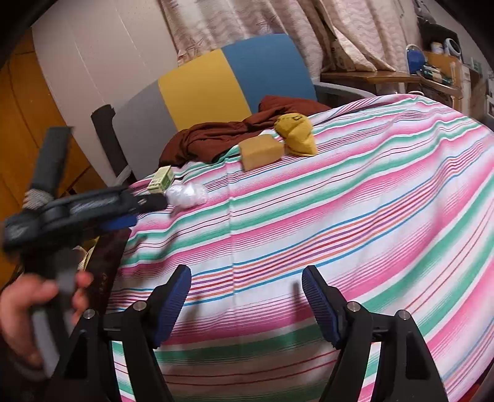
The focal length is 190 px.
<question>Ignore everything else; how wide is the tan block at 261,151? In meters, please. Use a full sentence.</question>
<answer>The width of the tan block at 261,151 is 0.069 meters.</answer>
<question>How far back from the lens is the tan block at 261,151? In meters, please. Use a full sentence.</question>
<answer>The camera sees the tan block at 261,151 at a depth of 0.276 meters.</answer>
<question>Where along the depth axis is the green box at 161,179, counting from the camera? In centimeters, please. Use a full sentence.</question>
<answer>The green box at 161,179 has a depth from the camera of 34.3 centimeters.</answer>
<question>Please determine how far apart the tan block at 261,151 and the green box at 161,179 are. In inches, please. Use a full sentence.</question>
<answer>The real-world distance between the tan block at 261,151 and the green box at 161,179 is approximately 8.0 inches.</answer>
